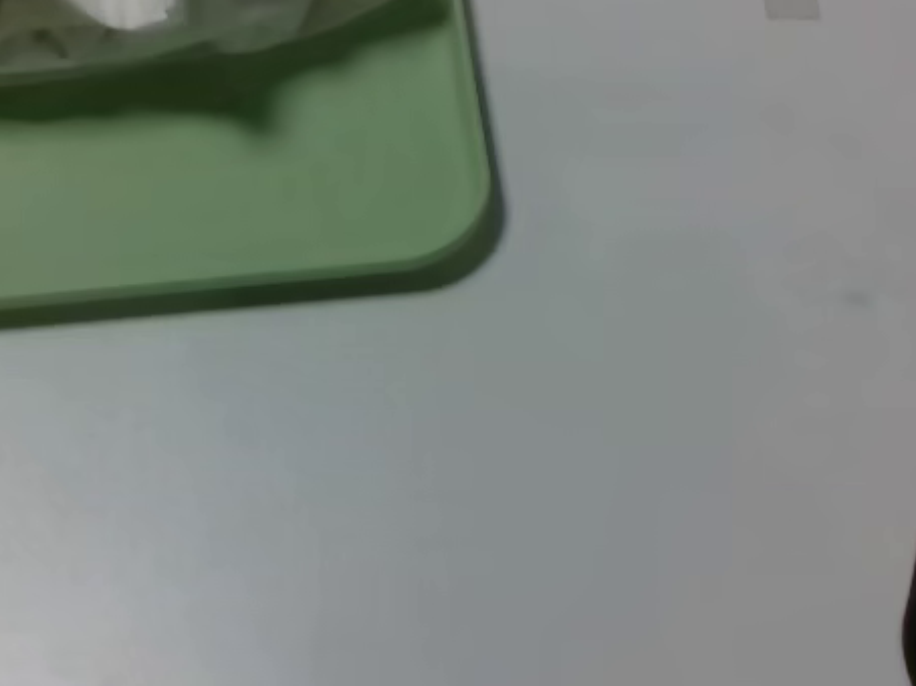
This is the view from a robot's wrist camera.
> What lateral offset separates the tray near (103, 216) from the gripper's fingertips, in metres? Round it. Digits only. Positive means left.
+0.09
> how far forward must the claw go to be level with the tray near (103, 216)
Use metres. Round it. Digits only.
0.29
